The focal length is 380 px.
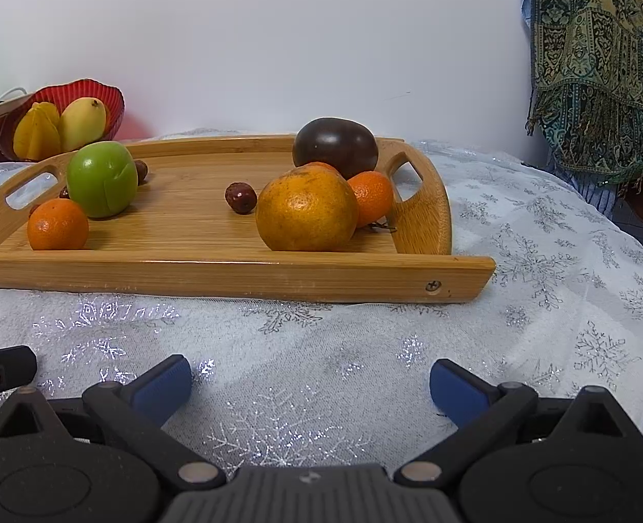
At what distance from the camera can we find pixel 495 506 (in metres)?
0.044

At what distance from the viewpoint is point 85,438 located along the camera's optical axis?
0.073 meters

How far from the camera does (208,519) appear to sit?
0.142 feet

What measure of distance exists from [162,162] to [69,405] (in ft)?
1.140

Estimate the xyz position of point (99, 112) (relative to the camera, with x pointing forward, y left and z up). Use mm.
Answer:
(444, 311, 213)

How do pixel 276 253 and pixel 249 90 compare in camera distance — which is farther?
pixel 249 90

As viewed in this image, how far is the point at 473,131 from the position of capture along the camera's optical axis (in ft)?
2.091

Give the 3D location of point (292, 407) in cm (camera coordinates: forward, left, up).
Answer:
(14.1, 1.1, -5.7)

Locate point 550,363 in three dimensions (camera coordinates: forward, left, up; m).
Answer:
(0.158, -0.112, -0.049)

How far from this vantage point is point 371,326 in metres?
0.174

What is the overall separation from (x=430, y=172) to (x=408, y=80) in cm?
43.4

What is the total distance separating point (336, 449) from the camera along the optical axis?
126 mm

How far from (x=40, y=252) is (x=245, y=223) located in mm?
133

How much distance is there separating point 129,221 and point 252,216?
0.091 m

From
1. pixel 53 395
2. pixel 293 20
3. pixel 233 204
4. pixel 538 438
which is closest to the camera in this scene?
pixel 538 438

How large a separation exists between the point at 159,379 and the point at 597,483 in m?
0.113

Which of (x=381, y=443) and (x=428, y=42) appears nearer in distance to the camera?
(x=381, y=443)

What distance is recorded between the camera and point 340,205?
18.1 centimetres

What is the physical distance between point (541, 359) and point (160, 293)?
0.638 feet

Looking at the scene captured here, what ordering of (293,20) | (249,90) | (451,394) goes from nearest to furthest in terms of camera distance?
(451,394), (293,20), (249,90)

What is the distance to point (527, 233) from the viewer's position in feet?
0.891

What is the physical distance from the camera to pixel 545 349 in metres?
0.165

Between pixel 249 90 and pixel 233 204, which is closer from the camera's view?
pixel 233 204
